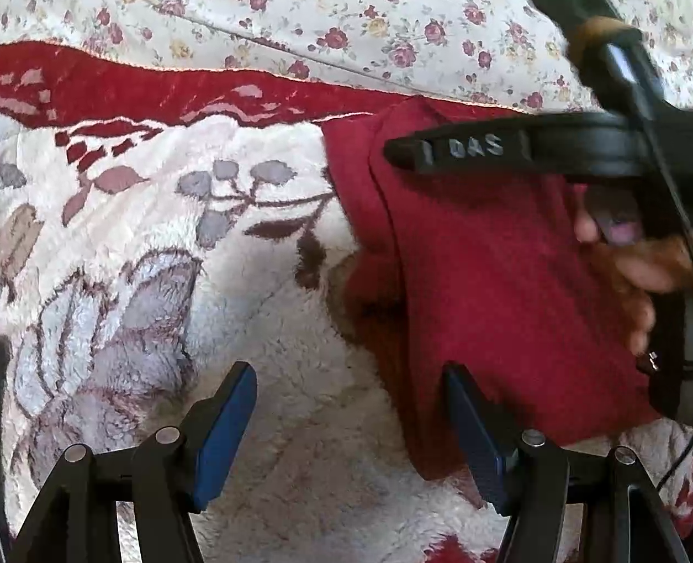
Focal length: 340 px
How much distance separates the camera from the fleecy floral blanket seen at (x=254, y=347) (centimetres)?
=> Approximately 13.8 centimetres.
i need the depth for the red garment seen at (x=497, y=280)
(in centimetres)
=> I'd say 14.5 centimetres.
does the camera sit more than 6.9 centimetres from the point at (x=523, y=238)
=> yes
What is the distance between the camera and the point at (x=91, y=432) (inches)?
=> Around 3.9 inches.
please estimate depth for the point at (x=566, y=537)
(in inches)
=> It's about 4.2 inches away.
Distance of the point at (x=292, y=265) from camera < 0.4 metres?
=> yes
